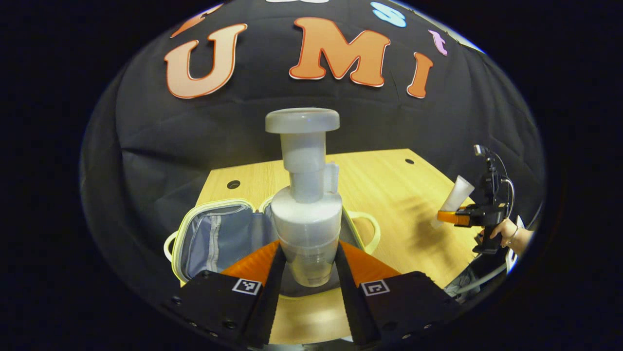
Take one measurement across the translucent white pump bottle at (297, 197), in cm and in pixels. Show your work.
Actual span ≈ 4.3 cm
Edges: (272, 198), (339, 196)
Span in pixels = √((339 - 272)² + (198 - 196)²) = 67 px
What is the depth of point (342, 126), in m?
0.62
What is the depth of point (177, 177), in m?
0.49
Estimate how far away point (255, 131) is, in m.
0.55
